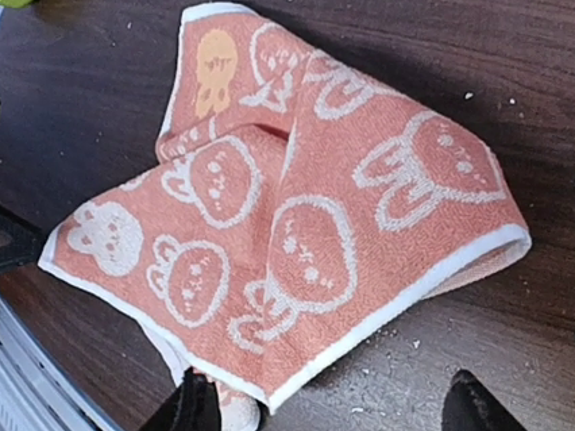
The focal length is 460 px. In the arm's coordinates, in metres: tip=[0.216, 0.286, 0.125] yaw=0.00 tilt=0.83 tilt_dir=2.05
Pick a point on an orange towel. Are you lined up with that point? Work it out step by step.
Orange towel: at (309, 201)
Going straight down, the gripper lands at: (444, 337)
Offset right in the picture ≈ -0.041 m
Offset up in the picture ≈ 0.060 m
Picture right, in the arm's axes = (cos(yaw), sin(yaw)) = (cos(0.00), sin(0.00)) = (1.000, 0.000)
Picture up, in the arm's axes = (-sin(yaw), cos(yaw)) = (0.000, 1.000)
Move = offset right × picture right + offset up × picture up = -0.041 × (1.000, 0.000) + 0.060 × (0.000, 1.000) = (-0.041, 0.060) m
Goal = tip + move = (0.216, 0.286) + (-0.041, 0.060) = (0.175, 0.346) m
Length of the move = √((-0.041)² + 0.060²) = 0.073 m
Lined up (within 0.02 m)? 0.073 ≥ 0.02, so no
